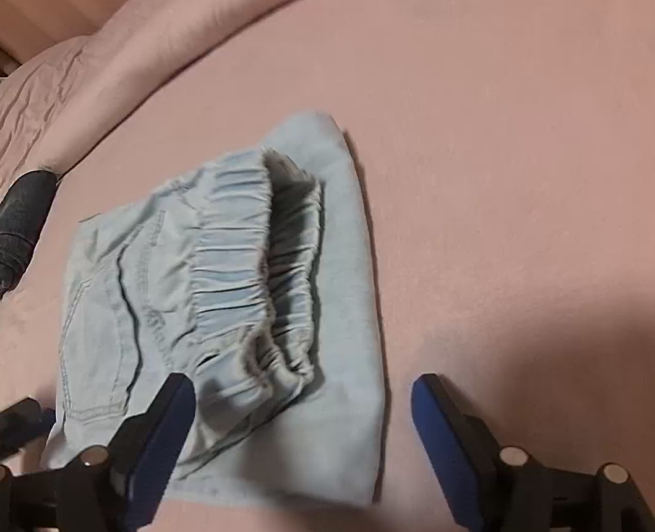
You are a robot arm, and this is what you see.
**Question:** Assess if the pink bed @ column 553, row 156 is at a larger distance from the camera than the dark rolled garment @ column 18, row 231. Answer in JSON.
**Answer:** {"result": false}

**Question:** Tell me how far into the scene the pale blue denim pants @ column 231, row 299 sits, measured from the camera. Measure in cm. Answer in JSON.
**Answer:** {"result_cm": 12.9}

**Question:** how far is the pale blue denim pants @ column 231, row 299 from the dark rolled garment @ column 18, row 231 in real life
Measure in cm. Answer in JSON.
**Answer:** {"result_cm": 56.5}

**Question:** Do you think the point at column 404, row 212 or the point at column 141, row 334 is closer to the camera? Answer in JSON.
**Answer:** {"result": "point at column 404, row 212"}

**Question:** Determine whether the point at column 607, row 180 or the point at column 366, row 28 is closer to the camera. Answer in JSON.
**Answer:** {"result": "point at column 607, row 180"}

